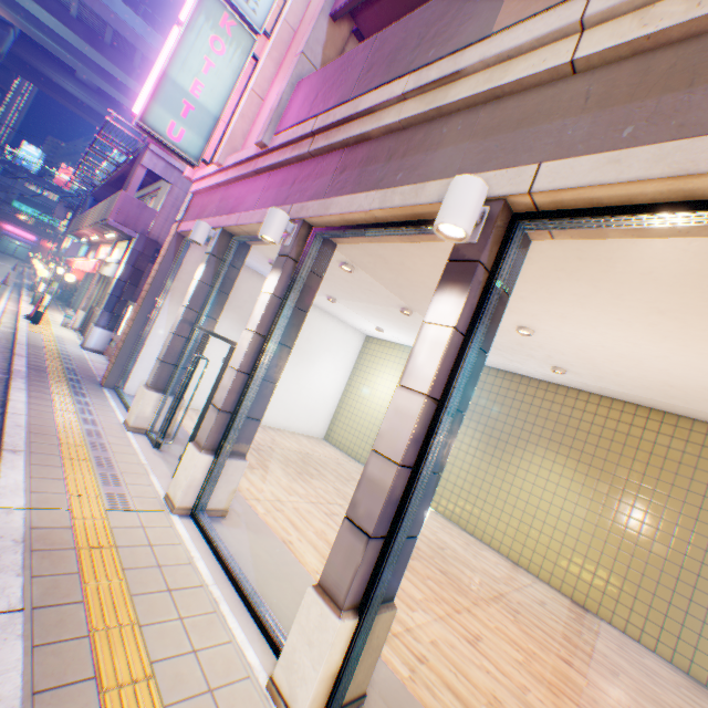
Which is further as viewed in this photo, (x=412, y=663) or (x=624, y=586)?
(x=624, y=586)

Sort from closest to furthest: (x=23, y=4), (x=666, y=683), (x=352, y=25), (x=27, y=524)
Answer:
(x=27, y=524), (x=666, y=683), (x=352, y=25), (x=23, y=4)

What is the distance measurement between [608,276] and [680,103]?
1.67 m

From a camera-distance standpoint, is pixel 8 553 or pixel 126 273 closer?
pixel 8 553

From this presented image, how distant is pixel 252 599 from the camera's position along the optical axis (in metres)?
3.49

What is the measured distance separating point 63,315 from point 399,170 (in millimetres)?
20317

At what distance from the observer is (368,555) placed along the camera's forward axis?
8.71 feet

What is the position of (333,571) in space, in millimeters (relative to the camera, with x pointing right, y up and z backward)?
(-158, -1681, -2738)

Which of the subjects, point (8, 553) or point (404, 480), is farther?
point (8, 553)

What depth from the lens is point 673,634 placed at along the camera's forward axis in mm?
6379

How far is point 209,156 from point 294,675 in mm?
10389

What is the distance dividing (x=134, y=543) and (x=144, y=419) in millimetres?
3554

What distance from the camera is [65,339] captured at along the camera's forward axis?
1237cm

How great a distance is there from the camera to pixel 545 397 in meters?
9.03

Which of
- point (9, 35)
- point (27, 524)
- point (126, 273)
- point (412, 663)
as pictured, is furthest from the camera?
point (9, 35)

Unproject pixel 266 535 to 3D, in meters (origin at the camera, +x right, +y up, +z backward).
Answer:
(-1.22, -2.53, -4.93)

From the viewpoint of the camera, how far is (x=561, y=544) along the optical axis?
7.85 m

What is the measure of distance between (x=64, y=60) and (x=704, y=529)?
202 feet

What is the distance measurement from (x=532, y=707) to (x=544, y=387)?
6811 millimetres

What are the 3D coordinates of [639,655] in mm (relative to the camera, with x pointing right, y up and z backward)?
(4926, -5193, -6098)

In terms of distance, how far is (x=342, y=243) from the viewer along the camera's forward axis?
5.64 m

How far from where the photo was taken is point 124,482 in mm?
4773

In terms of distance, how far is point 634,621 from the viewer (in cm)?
674
